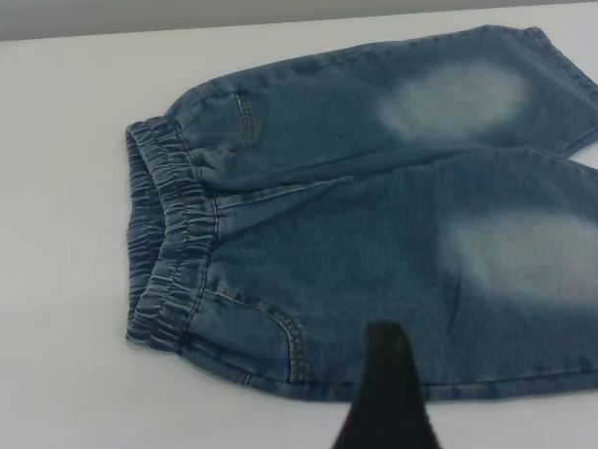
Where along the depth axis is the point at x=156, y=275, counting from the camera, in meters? 0.475 meters, roughly.
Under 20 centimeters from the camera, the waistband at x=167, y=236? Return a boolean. False
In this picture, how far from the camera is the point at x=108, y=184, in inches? Its depth is about 21.8 inches.
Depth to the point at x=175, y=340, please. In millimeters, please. Around 450 millimeters.
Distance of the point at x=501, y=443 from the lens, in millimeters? 430 millimeters or so.
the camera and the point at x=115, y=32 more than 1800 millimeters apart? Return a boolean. False
